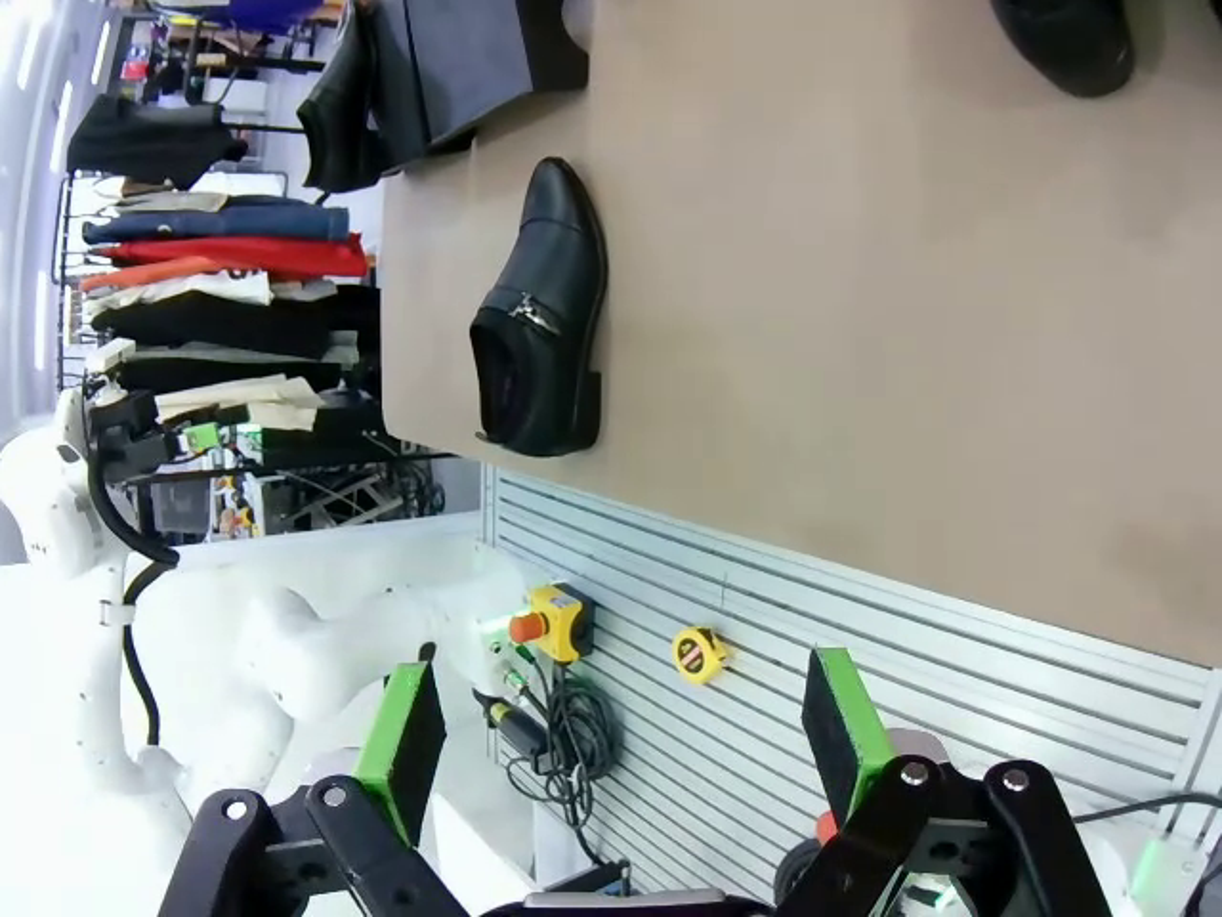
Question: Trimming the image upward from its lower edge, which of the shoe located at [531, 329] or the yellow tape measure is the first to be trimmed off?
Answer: The yellow tape measure

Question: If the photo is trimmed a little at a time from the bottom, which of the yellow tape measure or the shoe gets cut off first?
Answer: The yellow tape measure

